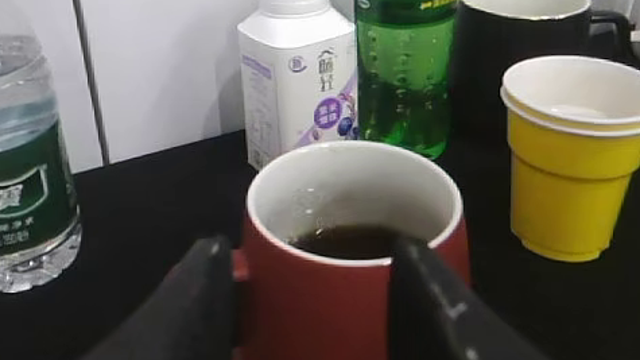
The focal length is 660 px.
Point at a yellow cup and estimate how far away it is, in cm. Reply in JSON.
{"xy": [571, 155], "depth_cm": 30.0}
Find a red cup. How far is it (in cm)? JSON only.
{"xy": [353, 285], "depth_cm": 21.4}
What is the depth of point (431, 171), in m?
0.259
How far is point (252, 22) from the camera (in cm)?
37.1
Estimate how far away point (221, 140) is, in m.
0.444
